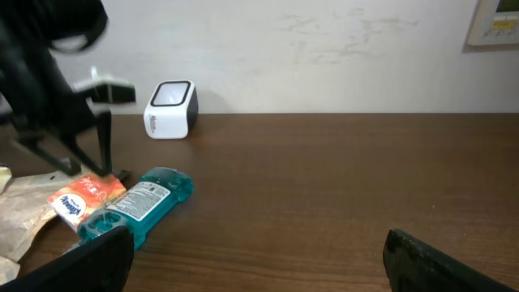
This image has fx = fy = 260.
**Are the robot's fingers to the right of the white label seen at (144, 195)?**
yes

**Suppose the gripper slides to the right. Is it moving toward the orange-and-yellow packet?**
no

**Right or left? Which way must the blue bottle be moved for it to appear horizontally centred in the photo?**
right

